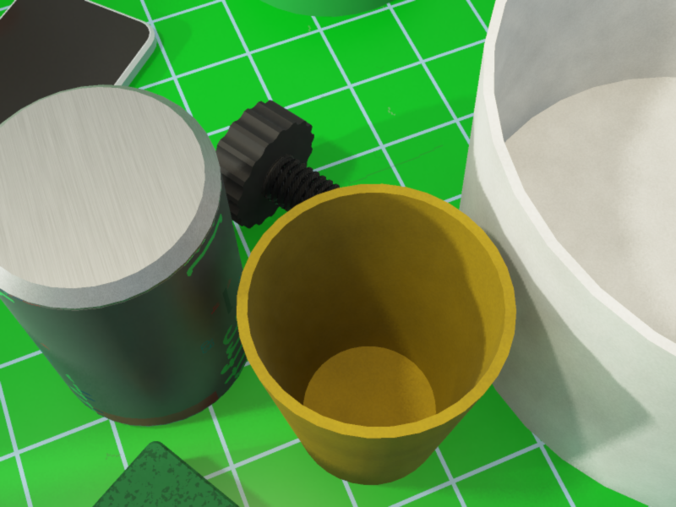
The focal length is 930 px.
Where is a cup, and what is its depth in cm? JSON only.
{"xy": [375, 324], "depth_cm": 33.7}
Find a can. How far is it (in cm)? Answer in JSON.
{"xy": [121, 251], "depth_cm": 25.0}
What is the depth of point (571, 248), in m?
0.369
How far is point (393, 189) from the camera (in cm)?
27.6
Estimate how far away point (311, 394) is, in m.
0.342
